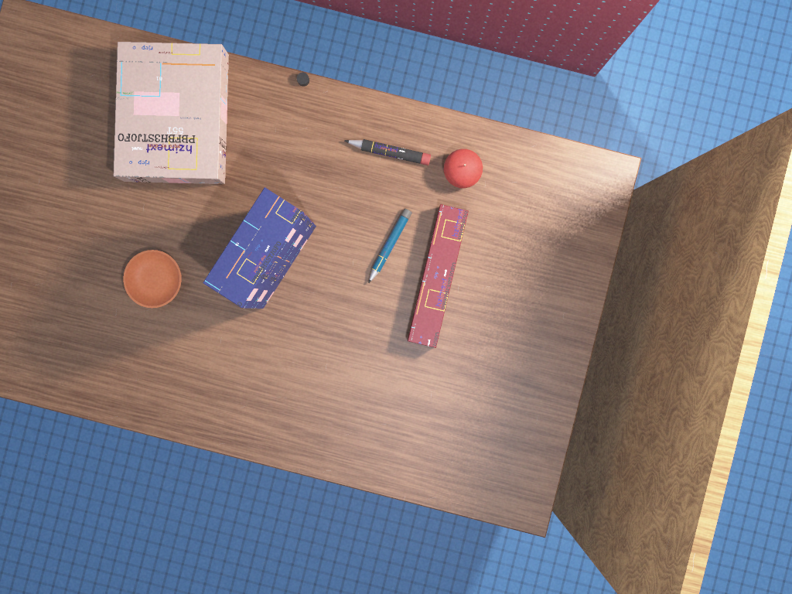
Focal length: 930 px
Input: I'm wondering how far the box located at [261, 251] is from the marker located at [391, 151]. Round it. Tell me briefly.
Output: Looks like 1 foot.
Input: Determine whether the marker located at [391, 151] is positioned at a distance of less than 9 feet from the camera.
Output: Yes
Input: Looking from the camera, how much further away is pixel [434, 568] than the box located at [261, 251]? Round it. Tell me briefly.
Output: Close to 3 feet.
